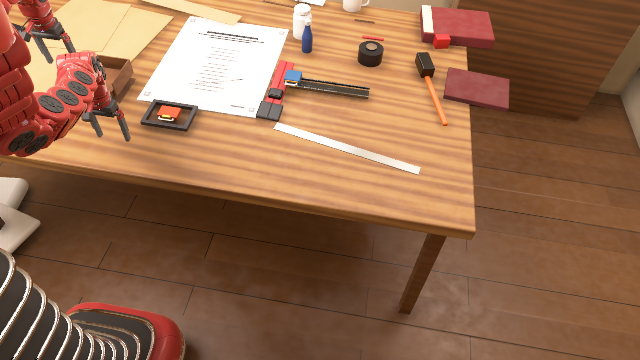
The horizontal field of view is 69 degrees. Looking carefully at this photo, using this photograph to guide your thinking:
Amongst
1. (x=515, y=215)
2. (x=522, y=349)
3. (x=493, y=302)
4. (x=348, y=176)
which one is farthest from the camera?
(x=515, y=215)

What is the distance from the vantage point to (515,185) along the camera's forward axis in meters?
2.50

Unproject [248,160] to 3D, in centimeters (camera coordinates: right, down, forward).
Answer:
(-23.4, -6.4, 153.1)

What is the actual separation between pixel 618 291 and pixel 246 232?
1.73m

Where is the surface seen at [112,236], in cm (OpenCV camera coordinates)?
(-97.1, 26.4, 218.9)

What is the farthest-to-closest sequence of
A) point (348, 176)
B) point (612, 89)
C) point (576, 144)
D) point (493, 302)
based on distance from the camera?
1. point (612, 89)
2. point (576, 144)
3. point (493, 302)
4. point (348, 176)

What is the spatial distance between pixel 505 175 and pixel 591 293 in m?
0.72

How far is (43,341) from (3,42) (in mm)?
662

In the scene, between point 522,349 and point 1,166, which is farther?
point 1,166

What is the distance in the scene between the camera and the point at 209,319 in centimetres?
195.8

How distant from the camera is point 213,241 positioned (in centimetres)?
219.7

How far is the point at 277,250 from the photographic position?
2.18 m

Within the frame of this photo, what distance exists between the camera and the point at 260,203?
1.47m

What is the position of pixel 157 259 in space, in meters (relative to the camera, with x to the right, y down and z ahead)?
(-0.737, 0.361, 2.124)

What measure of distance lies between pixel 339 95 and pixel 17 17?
1.42 meters

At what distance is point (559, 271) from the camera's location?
218.2 cm

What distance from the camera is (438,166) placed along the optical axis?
61.19 inches

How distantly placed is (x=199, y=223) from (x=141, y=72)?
784 millimetres

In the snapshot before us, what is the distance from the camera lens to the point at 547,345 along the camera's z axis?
195.5 cm

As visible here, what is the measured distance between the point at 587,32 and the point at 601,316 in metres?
1.41

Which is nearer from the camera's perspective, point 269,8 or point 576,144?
point 269,8

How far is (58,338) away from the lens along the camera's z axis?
3.544 ft
